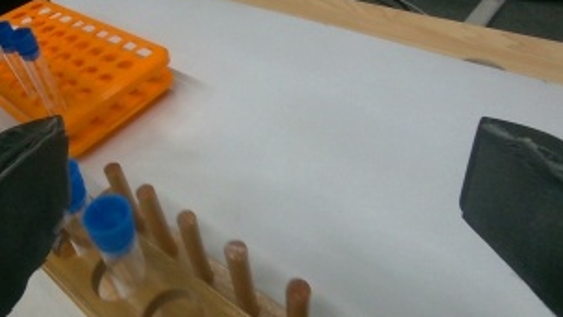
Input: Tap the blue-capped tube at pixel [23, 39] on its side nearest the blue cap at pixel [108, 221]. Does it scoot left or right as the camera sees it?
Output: left
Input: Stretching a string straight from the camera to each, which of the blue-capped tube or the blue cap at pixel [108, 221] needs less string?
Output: the blue cap
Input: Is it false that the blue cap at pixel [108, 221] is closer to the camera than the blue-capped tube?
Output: no
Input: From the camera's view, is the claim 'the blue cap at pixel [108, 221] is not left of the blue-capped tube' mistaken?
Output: no
